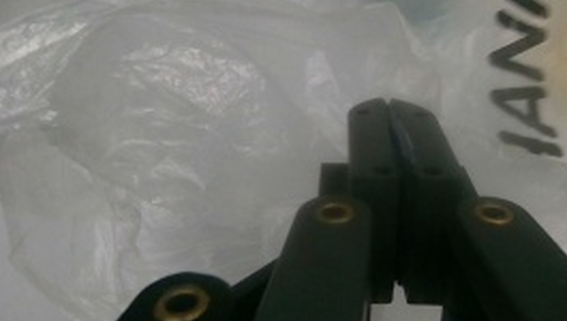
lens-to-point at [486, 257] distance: 61 mm
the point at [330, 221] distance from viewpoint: 71 mm
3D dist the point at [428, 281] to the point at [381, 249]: 10 mm
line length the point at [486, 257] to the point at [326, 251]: 22 mm
